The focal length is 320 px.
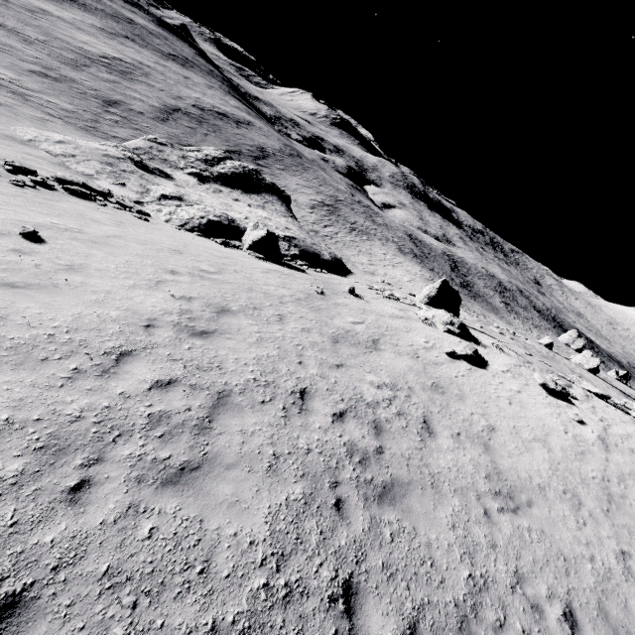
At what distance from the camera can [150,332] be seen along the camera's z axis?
7.57 m

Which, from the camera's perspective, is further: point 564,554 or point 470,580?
point 564,554

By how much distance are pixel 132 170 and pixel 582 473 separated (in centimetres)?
3286

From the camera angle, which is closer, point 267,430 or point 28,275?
point 267,430

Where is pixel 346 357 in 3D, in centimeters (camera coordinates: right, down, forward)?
(101, 139, 1098)

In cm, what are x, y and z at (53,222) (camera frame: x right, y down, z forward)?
(-908, -325, 1090)

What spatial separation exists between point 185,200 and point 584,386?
29.6m

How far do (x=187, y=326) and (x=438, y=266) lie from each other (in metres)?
78.2

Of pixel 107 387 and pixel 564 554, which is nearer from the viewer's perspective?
pixel 107 387

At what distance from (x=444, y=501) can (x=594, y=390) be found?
1549 centimetres

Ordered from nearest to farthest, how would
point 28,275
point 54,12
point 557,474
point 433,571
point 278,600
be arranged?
point 278,600 → point 433,571 → point 28,275 → point 557,474 → point 54,12

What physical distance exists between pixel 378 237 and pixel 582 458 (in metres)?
59.5

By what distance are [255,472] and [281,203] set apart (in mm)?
39095

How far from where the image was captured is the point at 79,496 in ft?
13.8

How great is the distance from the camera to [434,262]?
7912 centimetres

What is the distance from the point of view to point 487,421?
1123cm

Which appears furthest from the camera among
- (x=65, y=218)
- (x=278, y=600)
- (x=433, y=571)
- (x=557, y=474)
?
(x=65, y=218)

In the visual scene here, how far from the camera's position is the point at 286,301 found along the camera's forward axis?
13305 millimetres

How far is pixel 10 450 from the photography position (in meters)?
4.25

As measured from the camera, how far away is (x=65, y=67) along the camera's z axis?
49312mm

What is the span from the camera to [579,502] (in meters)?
9.29

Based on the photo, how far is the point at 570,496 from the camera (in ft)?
30.7

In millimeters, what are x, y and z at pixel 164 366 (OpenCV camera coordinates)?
(-3278, 1050, 6789)
